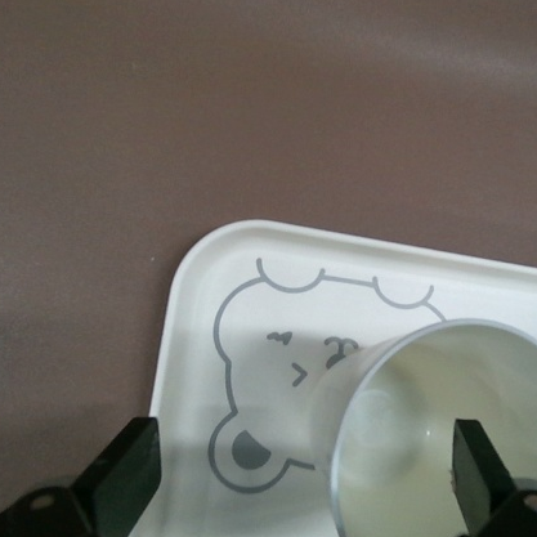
What lateral correction lines the TCP up with the cup at (389, 406) in cm? Return JSON. Use signs: + is right.
Answer: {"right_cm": 3.2}
The gripper needs to line up with the tray at (274, 300); what side-to-side move does that take in cm? Return JSON. Positive means right.
Answer: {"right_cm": -1.5}
Tell me whether the tray at (274, 300) is above or below the gripper axis in the wrist view, and how far. I need it in cm. Return JSON. Count down as positive.
Answer: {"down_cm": -4.1}
Tell me the along-axis distance from the gripper's tips to the tray at (274, 300). I need it in cm. Return JSON.
Answer: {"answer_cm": 4.3}
